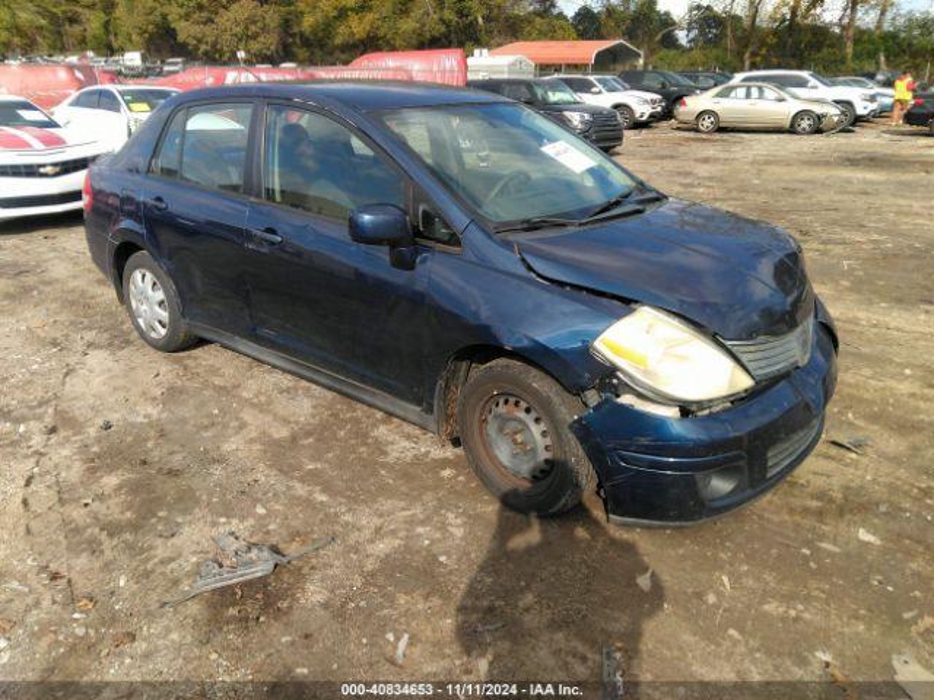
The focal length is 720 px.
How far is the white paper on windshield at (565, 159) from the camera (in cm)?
385.7
